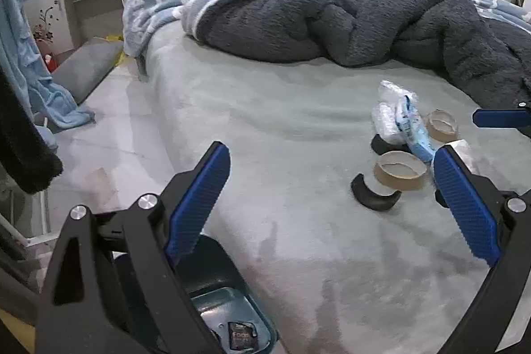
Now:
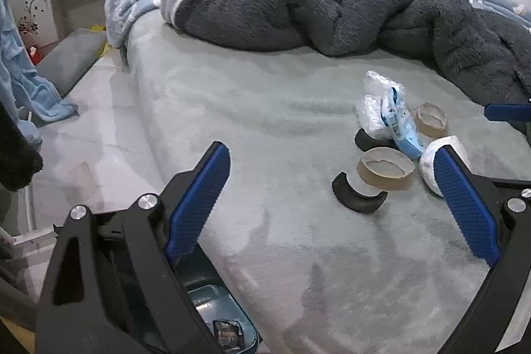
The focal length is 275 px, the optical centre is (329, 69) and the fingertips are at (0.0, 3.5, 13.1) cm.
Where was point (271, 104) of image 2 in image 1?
[291, 112]
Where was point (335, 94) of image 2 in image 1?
[351, 102]
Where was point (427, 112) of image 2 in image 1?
[438, 118]
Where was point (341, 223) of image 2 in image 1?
[358, 220]
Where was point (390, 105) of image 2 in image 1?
[404, 112]
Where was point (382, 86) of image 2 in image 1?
[396, 95]
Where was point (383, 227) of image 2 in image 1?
[397, 224]
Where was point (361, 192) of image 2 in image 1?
[377, 192]
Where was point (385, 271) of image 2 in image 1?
[399, 264]
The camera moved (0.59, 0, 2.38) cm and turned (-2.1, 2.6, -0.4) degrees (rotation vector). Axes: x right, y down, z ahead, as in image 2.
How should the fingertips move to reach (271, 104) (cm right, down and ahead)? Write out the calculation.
In image 1: (291, 112)
Lens distortion: small
Without the rotation = (291, 112) rotated by (2.1, -2.6, 0.4) degrees = (278, 102)
Parallax in x = 278 - 271 = 7 px, too small to triangulate
Estimated depth ≈ 34.1 cm
Right of the camera ≈ -7.4 cm
Down from the camera ≈ 4.4 cm
From the fingertips = (right, down, depth) - fingertips = (-7.4, 4.4, 34.1) - (0.0, 3.5, 13.1) = (-7.4, 0.9, 21.0) cm
Between the fingers? no
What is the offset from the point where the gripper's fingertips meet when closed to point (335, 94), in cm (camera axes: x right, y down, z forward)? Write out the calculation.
In image 1: (351, 102)
Lens distortion: small
Without the rotation = (351, 102) rotated by (2.1, -2.6, 0.4) degrees = (338, 92)
Parallax in x = 338 - 335 = 3 px, too small to triangulate
Estimated depth ≈ 38.1 cm
Right of the camera = (x - centre x) * depth / focal length = (335 - 329) * 38.1 / 275 = 0.8 cm
Down from the camera = (y - centre y) * depth / focal length = (94 - 69) * 38.1 / 275 = 3.5 cm
From the fingertips = (right, down, depth) - fingertips = (0.8, 3.5, 38.1) - (0.0, 3.5, 13.1) = (0.8, 0.0, 25.0) cm
Between the fingers? no
